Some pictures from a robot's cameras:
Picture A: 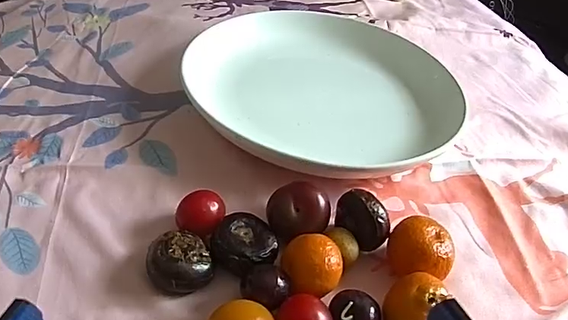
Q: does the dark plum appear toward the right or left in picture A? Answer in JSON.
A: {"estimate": "left"}
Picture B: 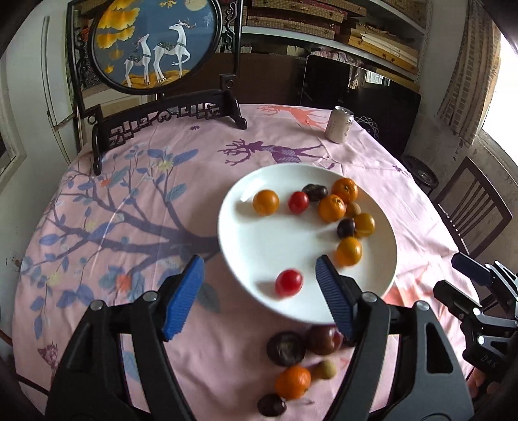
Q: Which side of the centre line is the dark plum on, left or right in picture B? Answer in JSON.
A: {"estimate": "right"}
